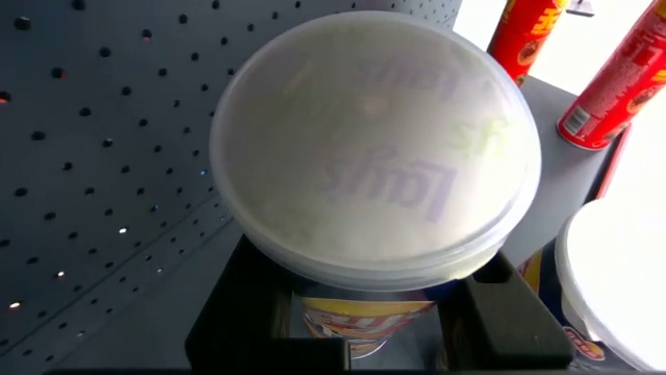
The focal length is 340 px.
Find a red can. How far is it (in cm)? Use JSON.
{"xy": [531, 16], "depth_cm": 39.3}
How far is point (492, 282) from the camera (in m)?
0.081
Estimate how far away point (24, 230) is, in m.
0.206
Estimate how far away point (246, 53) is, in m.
0.263
